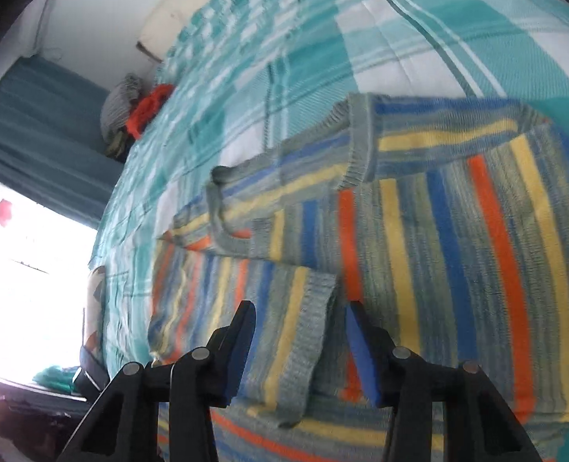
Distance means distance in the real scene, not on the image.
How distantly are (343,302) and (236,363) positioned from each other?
6.9 centimetres

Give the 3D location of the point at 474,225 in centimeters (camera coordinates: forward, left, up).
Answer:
(8.8, -9.0, 0.4)

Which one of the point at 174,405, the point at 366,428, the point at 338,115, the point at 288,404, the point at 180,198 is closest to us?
the point at 174,405

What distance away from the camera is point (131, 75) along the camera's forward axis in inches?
58.72

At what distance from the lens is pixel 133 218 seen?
485mm

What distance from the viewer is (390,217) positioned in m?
0.120

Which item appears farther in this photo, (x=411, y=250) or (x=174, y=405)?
(x=411, y=250)

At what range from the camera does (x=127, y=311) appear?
0.362 meters

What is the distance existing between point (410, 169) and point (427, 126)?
31 mm

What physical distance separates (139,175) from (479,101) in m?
0.756

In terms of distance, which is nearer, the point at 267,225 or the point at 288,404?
the point at 288,404

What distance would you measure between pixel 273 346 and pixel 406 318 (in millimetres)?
87

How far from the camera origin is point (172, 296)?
24.6 centimetres

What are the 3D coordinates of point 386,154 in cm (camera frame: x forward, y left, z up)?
(12.9, -6.0, 4.6)

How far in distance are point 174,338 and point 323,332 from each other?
17.1cm

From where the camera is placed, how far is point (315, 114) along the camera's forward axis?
18.1 cm

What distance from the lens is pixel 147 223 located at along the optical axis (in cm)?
38.1

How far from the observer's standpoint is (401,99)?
129mm

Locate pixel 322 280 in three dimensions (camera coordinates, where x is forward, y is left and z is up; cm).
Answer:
(13.7, -2.2, -2.9)

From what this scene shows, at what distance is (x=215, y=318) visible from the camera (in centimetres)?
18.9

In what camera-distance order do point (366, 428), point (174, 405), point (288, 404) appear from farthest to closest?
point (288, 404) → point (366, 428) → point (174, 405)

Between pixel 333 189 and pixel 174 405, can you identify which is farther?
pixel 333 189

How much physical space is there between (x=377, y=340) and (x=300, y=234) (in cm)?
9.1
